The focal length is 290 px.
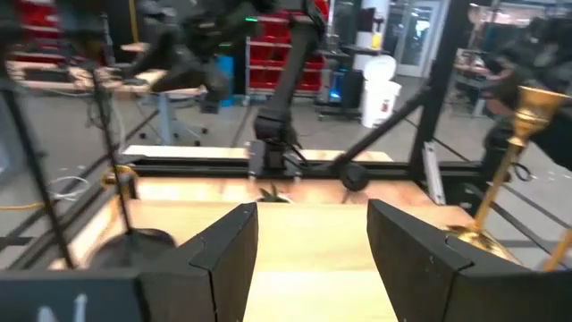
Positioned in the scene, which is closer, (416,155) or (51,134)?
(416,155)

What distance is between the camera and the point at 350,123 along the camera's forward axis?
3.965 metres

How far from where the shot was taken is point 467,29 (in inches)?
22.66

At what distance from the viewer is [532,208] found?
226.5cm

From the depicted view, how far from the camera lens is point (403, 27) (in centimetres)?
440.7

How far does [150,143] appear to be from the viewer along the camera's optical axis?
2852 mm

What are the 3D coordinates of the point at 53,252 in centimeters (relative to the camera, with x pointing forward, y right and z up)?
(43.2, -35.5, -13.5)

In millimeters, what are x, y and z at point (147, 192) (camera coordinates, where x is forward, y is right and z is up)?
(606, -297, -62)

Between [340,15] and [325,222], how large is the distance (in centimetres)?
406.3

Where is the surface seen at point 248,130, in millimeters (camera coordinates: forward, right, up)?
(3424, -477, 393)

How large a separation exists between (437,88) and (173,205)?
600 mm

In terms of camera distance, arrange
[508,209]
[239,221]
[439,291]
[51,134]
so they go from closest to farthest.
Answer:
[439,291] < [239,221] < [508,209] < [51,134]

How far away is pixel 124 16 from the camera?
12.752 ft

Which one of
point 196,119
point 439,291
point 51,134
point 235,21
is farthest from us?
point 196,119

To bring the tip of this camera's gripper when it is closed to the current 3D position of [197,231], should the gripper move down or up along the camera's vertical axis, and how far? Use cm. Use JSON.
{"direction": "down", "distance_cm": 4.8}

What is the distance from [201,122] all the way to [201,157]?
2912mm

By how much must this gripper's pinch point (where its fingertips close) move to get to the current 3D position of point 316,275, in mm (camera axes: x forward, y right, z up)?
(139, 14, -77)

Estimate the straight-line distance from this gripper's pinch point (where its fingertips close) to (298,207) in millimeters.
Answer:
233

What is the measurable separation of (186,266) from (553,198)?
3.318 metres

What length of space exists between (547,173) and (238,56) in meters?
3.935

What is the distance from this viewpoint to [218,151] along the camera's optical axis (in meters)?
0.818

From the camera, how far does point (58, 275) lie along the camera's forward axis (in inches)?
1.39

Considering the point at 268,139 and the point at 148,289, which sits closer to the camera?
the point at 148,289

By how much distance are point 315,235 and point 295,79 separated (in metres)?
0.465

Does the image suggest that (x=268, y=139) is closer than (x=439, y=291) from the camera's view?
No

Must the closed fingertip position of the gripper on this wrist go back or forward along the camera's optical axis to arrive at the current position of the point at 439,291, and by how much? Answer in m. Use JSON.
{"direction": "back", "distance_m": 0.045}

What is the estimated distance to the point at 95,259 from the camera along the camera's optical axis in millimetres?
230
